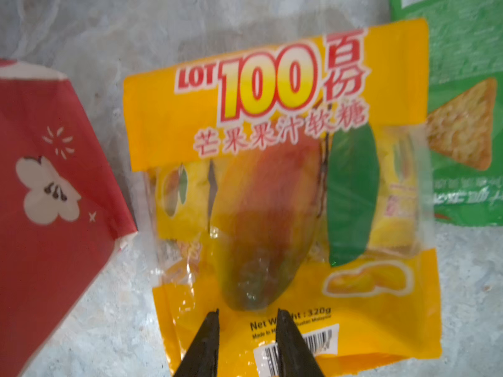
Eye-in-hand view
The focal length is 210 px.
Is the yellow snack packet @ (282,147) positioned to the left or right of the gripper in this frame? right
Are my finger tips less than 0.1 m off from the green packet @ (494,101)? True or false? false
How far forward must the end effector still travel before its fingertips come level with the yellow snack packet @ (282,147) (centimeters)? 3.1 cm
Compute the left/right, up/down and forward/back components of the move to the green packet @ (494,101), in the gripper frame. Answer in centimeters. right: 13.2 cm / up: 8.2 cm / forward: 6.0 cm
